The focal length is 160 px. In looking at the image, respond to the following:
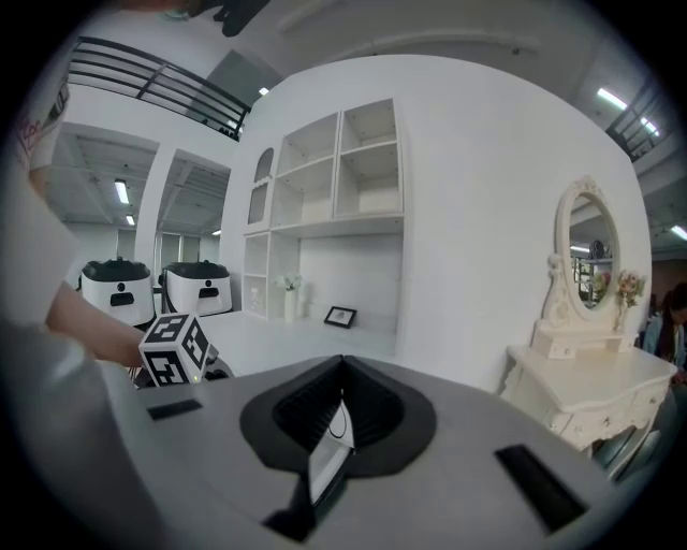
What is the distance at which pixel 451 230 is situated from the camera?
0.648m

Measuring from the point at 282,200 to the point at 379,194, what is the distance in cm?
55.7

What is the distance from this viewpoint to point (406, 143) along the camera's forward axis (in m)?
0.711

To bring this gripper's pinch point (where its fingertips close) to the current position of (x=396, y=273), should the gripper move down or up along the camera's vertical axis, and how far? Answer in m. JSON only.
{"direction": "up", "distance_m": 0.063}

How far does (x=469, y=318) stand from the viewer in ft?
2.016

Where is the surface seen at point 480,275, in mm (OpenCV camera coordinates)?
(593, 0, 596)

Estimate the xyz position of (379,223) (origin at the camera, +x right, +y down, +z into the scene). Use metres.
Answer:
(0.135, -0.212, 0.637)

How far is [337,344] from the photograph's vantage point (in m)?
0.620

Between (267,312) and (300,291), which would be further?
(300,291)

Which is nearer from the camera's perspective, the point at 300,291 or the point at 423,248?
the point at 423,248

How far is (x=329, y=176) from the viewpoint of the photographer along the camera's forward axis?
0.807m

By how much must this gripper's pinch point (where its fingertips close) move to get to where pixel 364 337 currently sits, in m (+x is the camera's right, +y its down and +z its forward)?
(0.087, 0.226, 0.586)

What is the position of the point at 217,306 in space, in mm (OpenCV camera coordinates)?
(-1051, 254, 1095)

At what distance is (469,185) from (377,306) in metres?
0.752

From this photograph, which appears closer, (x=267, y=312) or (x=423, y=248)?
(x=423, y=248)

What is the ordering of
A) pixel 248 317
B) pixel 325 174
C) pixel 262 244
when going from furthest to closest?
pixel 262 244 > pixel 248 317 > pixel 325 174

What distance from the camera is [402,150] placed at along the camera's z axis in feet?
1.661

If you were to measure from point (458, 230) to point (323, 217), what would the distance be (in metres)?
0.735

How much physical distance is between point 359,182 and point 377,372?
0.932 metres

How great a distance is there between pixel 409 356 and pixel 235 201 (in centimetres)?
208.7

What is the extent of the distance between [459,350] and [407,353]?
25.6 centimetres

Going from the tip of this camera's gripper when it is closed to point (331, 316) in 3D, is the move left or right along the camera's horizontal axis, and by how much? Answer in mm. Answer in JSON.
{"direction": "left", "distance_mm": 76}

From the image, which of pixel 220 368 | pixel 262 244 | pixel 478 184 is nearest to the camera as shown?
pixel 220 368

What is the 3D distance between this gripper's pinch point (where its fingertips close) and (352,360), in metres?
0.014

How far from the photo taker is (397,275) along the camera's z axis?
0.753 metres

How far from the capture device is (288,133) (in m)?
0.778

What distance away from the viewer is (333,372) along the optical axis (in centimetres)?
9.4
